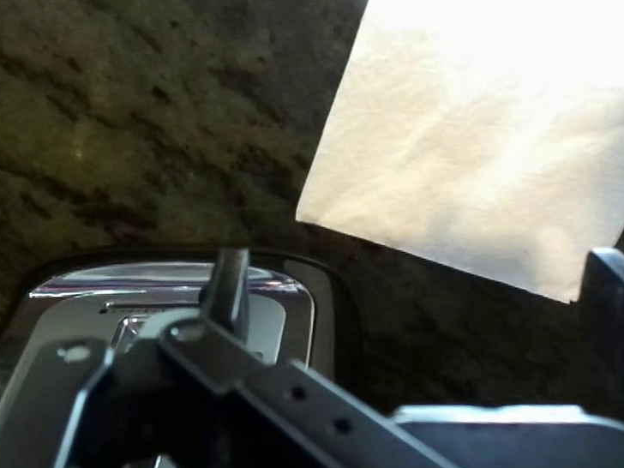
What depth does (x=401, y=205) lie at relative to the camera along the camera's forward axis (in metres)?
0.311

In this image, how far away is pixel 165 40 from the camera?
0.282 metres

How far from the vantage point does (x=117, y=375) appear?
4.41 inches

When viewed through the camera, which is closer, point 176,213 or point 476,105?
point 476,105

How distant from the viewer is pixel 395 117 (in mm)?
294

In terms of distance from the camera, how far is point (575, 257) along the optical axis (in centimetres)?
32.4

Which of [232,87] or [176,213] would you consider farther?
[176,213]

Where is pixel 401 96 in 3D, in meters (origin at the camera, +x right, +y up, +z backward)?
(0.041, 0.064, -0.290)

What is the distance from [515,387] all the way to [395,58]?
0.650ft

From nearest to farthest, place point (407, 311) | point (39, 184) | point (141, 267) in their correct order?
point (141, 267) → point (39, 184) → point (407, 311)

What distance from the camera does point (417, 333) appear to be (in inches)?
13.64

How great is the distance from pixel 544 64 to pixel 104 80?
0.203 meters

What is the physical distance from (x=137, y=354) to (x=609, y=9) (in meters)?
0.259

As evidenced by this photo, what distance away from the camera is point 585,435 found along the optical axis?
0.307 feet

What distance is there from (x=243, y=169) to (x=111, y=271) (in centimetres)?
7.8

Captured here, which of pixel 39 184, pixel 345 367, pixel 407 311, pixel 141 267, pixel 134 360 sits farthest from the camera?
pixel 407 311

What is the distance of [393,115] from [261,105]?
63mm

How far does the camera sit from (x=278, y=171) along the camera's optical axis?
12.11 inches

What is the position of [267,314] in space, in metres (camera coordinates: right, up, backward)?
(-0.019, -0.034, -0.267)

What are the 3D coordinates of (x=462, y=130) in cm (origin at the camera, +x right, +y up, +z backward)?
(7.1, 4.9, -29.7)

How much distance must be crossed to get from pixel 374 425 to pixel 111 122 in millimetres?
248

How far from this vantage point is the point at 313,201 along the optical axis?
308mm

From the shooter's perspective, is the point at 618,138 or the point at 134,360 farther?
the point at 618,138
